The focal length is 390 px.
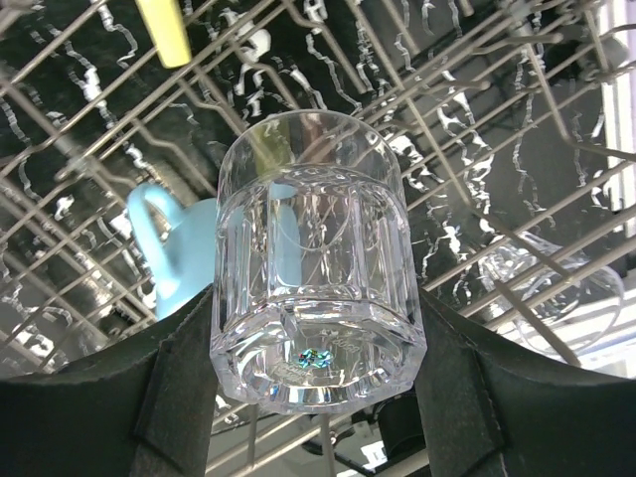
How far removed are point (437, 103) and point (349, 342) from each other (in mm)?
262

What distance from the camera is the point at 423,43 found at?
29.7 cm

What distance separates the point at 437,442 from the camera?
0.337 ft

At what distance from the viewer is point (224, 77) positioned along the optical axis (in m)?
0.296

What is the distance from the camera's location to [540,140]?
33.3cm

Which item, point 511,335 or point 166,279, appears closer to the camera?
point 166,279

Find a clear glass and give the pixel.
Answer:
(316, 253)

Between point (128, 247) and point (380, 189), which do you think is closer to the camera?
point (380, 189)

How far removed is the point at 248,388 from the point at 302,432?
142mm

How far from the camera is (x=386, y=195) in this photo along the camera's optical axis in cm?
13.6

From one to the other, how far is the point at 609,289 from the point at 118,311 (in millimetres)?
494

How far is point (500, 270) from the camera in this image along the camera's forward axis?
377 mm

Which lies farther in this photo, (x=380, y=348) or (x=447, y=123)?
(x=447, y=123)

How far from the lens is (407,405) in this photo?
397 millimetres

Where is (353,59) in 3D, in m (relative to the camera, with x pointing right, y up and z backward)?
(0.024, 0.141, -0.298)

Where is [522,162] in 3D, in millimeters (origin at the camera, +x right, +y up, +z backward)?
(176, 71, -340)

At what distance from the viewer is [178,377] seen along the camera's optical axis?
0.089 meters

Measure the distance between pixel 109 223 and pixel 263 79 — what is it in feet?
0.591
